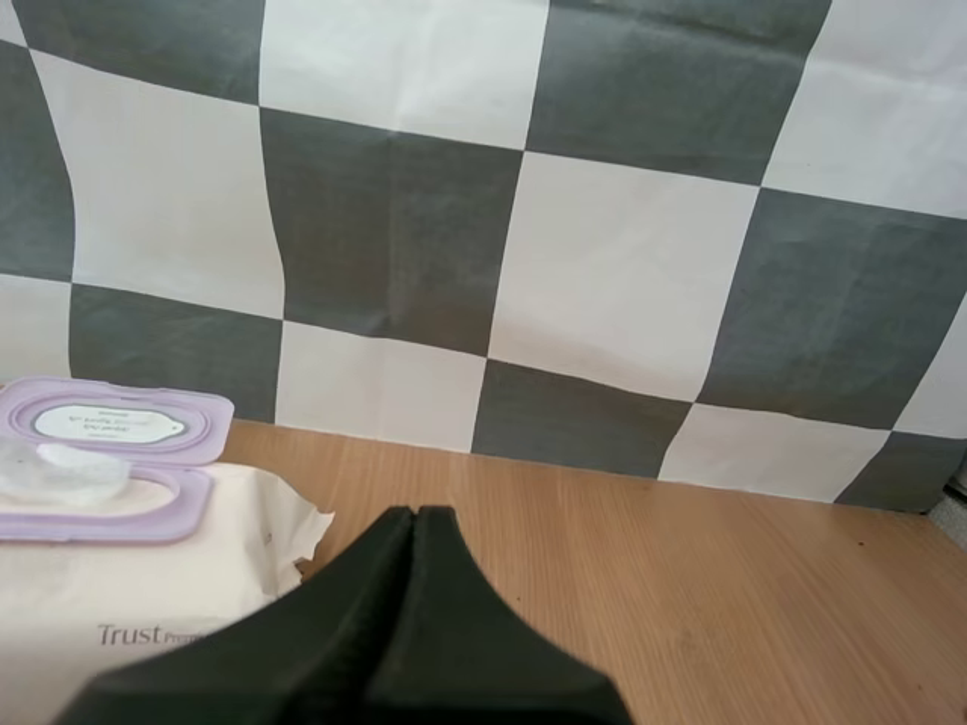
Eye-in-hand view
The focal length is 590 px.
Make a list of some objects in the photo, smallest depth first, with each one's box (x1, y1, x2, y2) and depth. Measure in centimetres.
white wet wipes pack: [0, 464, 332, 725]; 19.7 cm
black and white checkered sheet: [0, 0, 967, 511]; 38.7 cm

